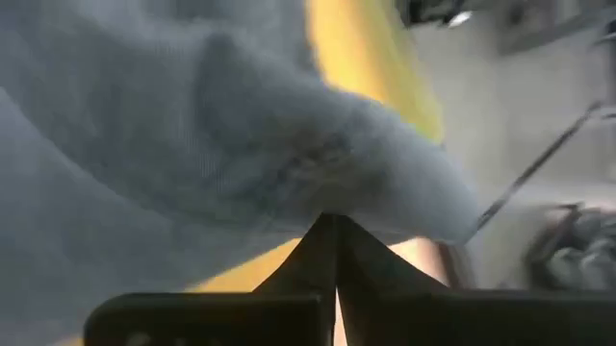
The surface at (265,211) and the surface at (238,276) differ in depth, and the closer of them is the surface at (265,211).
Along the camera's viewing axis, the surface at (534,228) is 89.3 inches out.
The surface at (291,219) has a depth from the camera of 5.0 inches.
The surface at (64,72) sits 4.3 inches from the camera.
